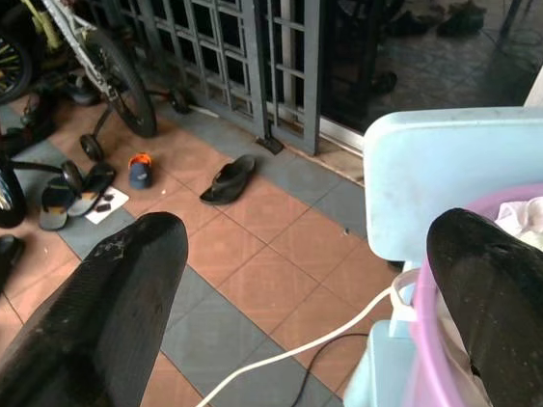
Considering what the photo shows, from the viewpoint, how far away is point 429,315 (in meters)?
0.289

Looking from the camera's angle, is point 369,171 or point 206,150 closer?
point 369,171

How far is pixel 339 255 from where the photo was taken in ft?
3.352

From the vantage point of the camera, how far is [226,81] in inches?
51.76

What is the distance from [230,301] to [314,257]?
0.246 metres

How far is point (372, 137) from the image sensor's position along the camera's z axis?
0.377 metres

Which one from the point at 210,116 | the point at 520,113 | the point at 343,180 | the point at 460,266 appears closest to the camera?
the point at 460,266

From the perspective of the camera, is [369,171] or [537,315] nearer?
[537,315]

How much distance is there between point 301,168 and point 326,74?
0.304 meters

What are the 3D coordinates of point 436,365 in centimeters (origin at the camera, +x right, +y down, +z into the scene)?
(11.5, 11.3, 26.3)

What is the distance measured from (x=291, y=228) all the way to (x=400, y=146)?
73.2 cm

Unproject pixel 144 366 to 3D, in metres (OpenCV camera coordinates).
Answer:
(-0.025, 0.032, 0.075)

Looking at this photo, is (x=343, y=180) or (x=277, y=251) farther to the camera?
(x=343, y=180)

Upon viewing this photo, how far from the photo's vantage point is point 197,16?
127.6 centimetres

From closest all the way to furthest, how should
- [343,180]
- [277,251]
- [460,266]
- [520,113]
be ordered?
[460,266]
[520,113]
[277,251]
[343,180]

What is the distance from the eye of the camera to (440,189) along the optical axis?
1.303 feet

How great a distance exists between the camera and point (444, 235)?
9.2 centimetres

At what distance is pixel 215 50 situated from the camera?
1280 mm

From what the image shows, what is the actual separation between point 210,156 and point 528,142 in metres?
1.058

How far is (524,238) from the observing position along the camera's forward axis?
0.969ft

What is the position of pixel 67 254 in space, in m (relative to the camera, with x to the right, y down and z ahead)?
(-0.572, 0.142, 1.098)

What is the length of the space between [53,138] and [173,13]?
623 millimetres

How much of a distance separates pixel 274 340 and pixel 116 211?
627 millimetres
